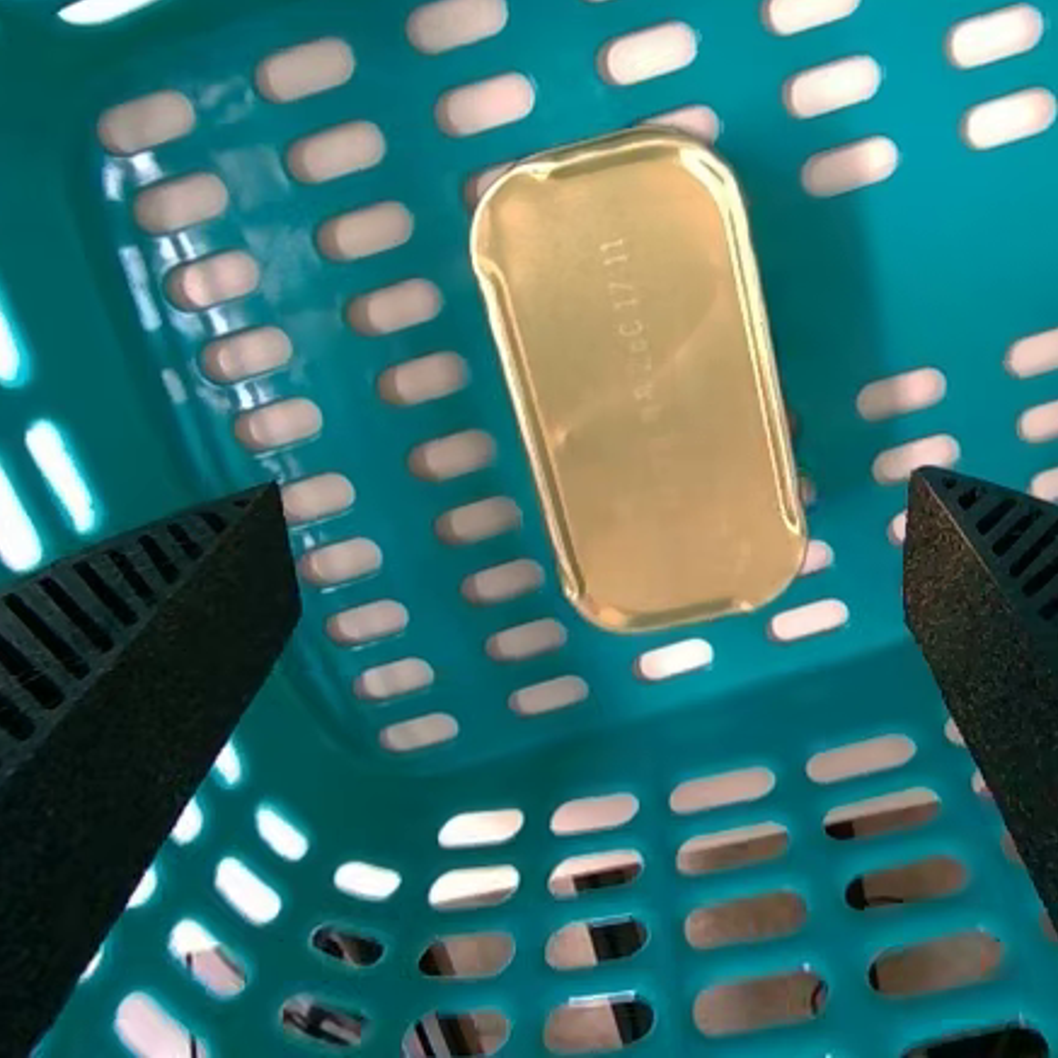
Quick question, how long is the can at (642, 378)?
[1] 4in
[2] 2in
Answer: 1
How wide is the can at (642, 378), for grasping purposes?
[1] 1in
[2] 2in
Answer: 2
